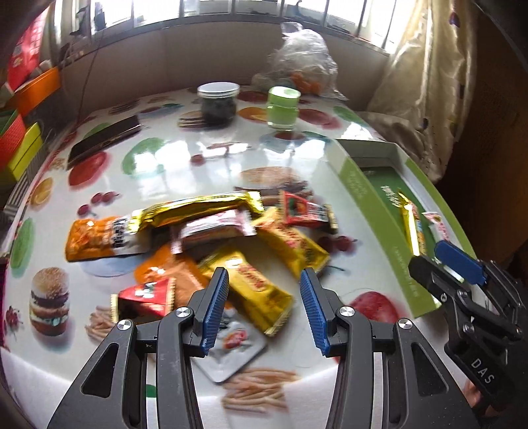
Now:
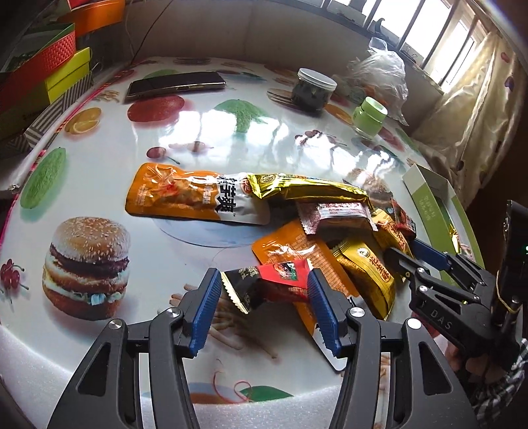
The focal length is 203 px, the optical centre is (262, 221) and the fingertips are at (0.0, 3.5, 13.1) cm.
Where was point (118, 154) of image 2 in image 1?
[62, 217]
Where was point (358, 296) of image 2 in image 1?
[229, 308]
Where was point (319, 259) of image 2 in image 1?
[185, 276]
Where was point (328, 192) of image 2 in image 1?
[192, 210]
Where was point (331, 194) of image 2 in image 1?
[196, 211]
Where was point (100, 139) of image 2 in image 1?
[52, 206]
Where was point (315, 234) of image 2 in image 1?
[182, 252]
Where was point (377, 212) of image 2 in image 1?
[267, 211]
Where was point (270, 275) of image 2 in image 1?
[129, 295]
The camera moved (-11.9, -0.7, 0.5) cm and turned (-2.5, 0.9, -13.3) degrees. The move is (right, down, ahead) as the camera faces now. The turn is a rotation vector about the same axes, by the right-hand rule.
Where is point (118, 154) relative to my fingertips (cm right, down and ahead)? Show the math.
Match in image 1: (62, 217)
Lens distortion: too large to triangulate
Depth by eye ≈ 16.3 cm
Right of the camera ≈ -14.9 cm
Down from the camera ≈ -6.9 cm
From the fingertips = (right, down, depth) − fingertips = (-14.9, -6.9, 16.3) − (0.0, 3.5, 13.1) = (-14.9, -10.4, 3.2) cm
Between the fingers? no
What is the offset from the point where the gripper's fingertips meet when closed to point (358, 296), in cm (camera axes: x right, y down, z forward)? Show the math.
Match in image 1: (229, 308)
Lens distortion: too large to triangulate
Depth by eye ≈ 14.3 cm
Right of the camera ≈ 7.7 cm
Down from the camera ≈ 6.1 cm
From the fingertips = (right, down, depth) − fingertips = (7.7, 6.1, 14.3) − (0.0, 3.5, 13.1) = (7.7, 2.6, 1.2) cm
Between the fingers? no
